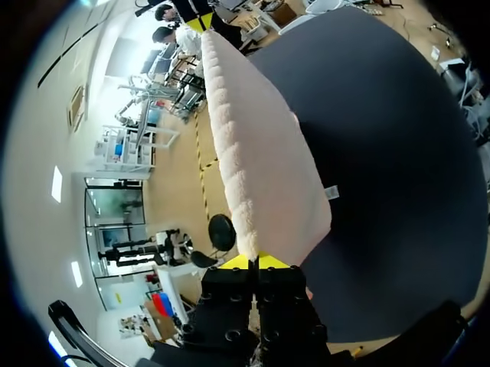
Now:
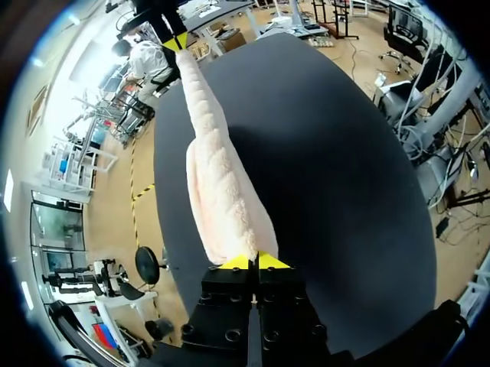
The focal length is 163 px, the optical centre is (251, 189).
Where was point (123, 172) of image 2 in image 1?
[187, 145]
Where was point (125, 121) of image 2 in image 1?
[183, 98]
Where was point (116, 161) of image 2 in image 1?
[178, 136]
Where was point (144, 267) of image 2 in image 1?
[218, 234]
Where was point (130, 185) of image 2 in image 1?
[197, 156]
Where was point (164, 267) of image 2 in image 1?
hidden
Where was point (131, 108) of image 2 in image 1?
[188, 84]
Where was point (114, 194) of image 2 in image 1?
[178, 167]
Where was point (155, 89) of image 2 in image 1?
hidden
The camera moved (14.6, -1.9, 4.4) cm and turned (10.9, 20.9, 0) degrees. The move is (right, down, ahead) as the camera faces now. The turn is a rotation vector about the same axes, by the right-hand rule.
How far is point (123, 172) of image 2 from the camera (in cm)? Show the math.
In image 1: (187, 145)
Lens distortion: too large to triangulate
Depth ≈ 190.0 cm
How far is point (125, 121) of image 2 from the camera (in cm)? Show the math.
In image 1: (183, 98)
Lens distortion: too large to triangulate
Depth ≈ 172.1 cm
